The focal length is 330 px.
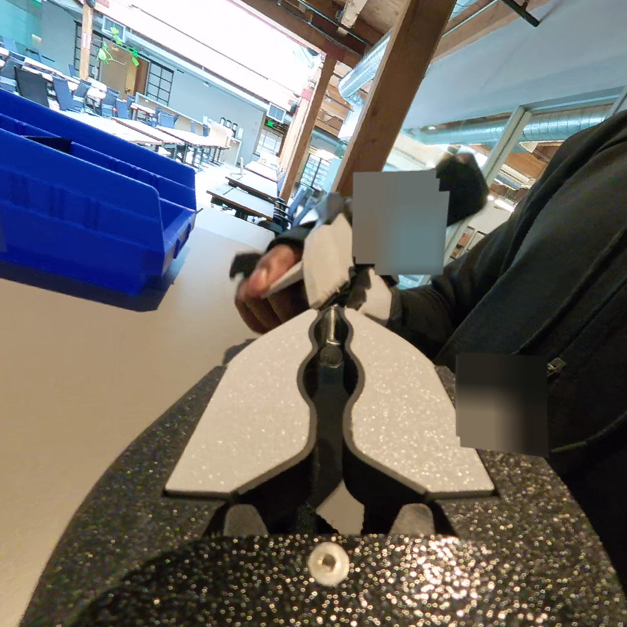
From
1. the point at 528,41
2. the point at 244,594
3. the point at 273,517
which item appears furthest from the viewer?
the point at 528,41

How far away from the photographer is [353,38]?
5200mm

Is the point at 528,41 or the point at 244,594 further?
the point at 528,41

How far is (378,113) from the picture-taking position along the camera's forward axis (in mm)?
1591

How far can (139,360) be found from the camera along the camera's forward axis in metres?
0.247

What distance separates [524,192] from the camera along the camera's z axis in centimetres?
368.3

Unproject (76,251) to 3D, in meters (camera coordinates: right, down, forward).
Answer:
(-0.202, -0.048, 0.300)

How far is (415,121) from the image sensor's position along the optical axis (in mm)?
4734

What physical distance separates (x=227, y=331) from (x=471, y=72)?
457.6 centimetres

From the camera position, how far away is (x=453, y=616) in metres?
0.040

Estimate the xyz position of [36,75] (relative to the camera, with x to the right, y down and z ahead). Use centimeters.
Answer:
(-286.3, -242.1, 386.9)

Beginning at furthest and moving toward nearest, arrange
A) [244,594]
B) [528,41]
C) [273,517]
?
[528,41], [273,517], [244,594]

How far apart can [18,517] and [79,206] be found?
0.232 metres

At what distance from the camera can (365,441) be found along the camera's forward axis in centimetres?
7.1

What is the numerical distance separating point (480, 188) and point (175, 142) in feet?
17.811

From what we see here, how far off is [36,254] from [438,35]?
1.816 metres

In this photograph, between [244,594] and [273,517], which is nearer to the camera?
[244,594]

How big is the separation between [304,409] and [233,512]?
0.029 m

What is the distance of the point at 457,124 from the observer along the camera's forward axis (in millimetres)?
4022

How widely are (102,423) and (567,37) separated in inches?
140.82

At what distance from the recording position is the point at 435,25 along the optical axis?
1.477 m

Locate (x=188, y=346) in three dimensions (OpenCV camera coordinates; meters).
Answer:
(-0.105, 0.032, 0.285)
